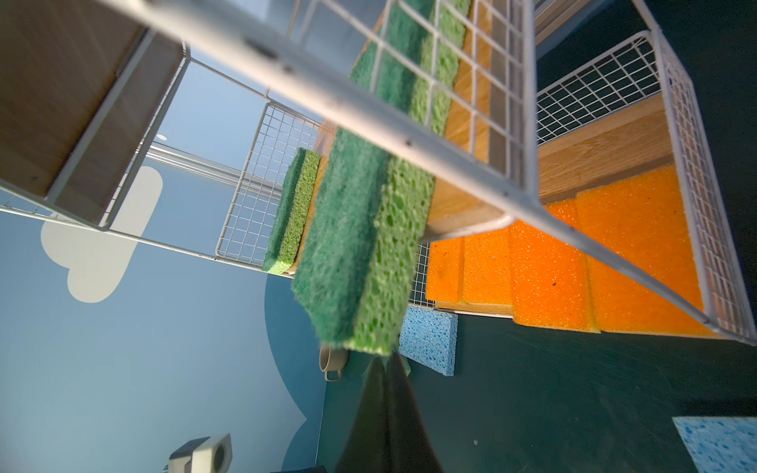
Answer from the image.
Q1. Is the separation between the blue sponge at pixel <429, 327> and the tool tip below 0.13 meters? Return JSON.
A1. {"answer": false}

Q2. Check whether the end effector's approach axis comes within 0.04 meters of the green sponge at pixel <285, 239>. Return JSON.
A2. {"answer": false}

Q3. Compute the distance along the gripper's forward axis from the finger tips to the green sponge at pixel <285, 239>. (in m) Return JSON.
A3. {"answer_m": 0.152}

